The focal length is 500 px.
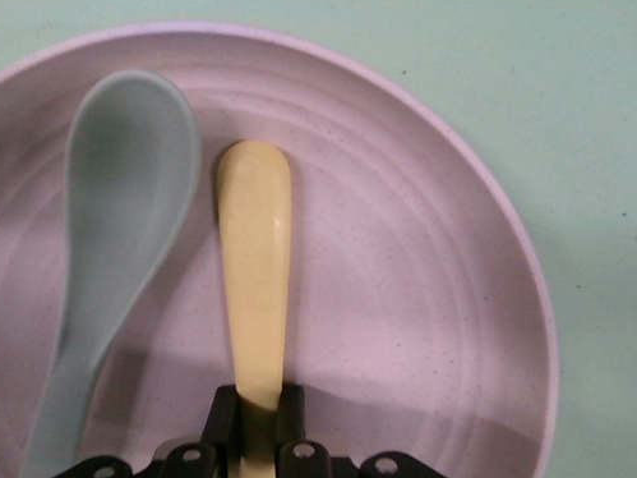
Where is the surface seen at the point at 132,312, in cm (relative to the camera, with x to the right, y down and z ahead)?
(-5.9, 2.3, 15.5)

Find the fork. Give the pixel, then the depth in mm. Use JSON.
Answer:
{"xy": [253, 260], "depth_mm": 139}

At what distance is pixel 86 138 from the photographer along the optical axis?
0.436 ft

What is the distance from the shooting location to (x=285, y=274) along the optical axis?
142 mm

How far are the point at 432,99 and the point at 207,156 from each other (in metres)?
0.07

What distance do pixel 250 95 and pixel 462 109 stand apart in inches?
2.51

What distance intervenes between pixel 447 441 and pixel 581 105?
0.373 feet

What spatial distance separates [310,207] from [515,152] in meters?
0.07

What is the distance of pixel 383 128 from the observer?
0.483 ft

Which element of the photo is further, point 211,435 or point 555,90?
point 555,90

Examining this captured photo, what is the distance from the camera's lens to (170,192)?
0.14 m

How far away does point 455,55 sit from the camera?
0.15 m

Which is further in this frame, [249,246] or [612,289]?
[612,289]

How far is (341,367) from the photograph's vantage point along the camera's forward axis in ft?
0.52

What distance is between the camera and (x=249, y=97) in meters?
0.14

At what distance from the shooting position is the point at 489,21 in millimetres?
148

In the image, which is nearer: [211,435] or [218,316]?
[211,435]

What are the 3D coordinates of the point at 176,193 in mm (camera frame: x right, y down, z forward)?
(-40, -13, 137)
